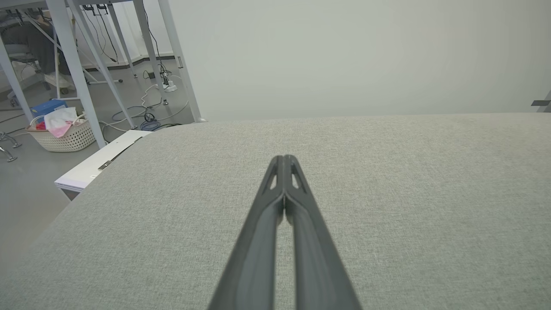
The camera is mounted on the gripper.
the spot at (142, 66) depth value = 2492 millimetres
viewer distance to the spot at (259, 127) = 441 millimetres
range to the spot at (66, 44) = 771 millimetres
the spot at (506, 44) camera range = 555 millimetres
